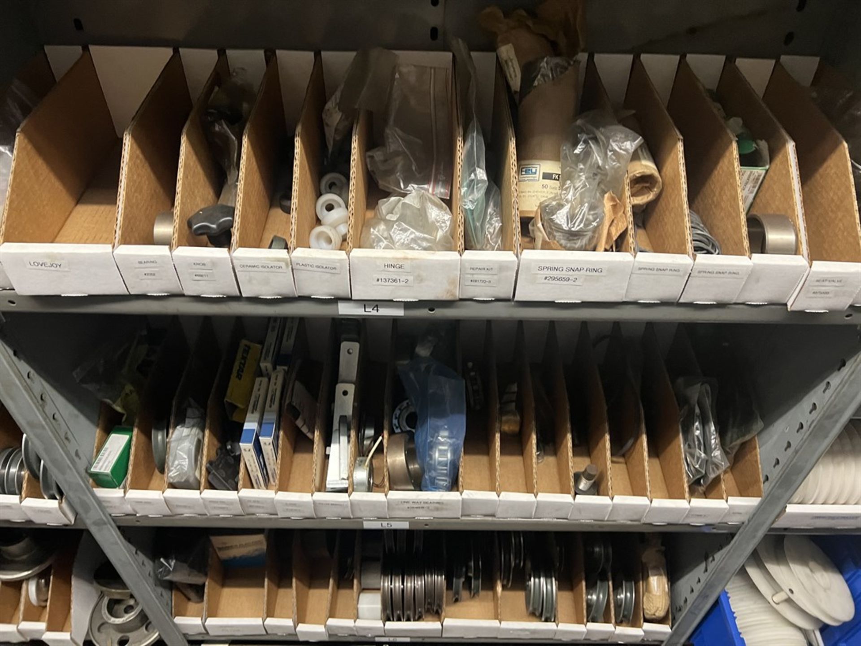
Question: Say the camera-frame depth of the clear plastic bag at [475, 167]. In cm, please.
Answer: Estimated at 72.0 cm.

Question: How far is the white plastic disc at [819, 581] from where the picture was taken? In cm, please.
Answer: Around 100.3 cm.

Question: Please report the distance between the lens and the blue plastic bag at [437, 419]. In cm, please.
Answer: The camera is 86.2 cm from the blue plastic bag at [437, 419].

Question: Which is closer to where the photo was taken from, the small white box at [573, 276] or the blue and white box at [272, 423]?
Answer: The small white box sits closer.

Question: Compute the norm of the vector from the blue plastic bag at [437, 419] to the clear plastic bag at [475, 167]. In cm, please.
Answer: Around 29.1 cm, point to point.

